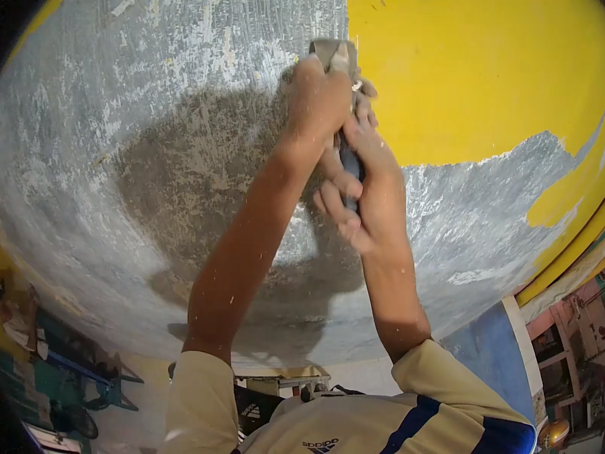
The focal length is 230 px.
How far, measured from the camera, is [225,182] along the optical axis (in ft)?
1.184

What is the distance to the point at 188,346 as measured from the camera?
9.33 inches

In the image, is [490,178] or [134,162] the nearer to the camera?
[134,162]

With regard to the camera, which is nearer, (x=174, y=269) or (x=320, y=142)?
(x=320, y=142)

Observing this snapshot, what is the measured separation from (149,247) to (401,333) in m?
0.557

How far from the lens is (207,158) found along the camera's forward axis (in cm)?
32.4

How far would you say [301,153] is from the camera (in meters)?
0.189

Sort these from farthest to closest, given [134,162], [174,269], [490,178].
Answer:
[174,269] → [490,178] → [134,162]

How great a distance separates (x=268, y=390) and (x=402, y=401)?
52.3 centimetres

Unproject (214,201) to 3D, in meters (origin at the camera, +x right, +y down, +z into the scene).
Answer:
(-0.156, -0.045, 0.390)

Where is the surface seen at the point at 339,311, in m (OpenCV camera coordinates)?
(0.141, 0.333, 0.866)

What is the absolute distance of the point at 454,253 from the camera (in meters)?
0.596

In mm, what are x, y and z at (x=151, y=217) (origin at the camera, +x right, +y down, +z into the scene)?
(-310, -20, 402)

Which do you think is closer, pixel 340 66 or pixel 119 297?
pixel 340 66

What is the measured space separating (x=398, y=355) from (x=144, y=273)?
2.256 ft

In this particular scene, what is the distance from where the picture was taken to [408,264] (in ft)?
0.741

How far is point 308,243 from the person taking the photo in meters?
0.501

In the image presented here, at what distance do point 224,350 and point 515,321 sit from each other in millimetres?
2053

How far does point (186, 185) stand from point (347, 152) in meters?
0.284

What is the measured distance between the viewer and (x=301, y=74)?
0.598 ft

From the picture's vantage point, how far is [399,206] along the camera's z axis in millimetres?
189

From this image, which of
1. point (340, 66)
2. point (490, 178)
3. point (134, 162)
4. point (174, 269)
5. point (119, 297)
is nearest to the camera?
point (340, 66)

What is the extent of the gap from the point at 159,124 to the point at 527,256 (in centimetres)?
144.1
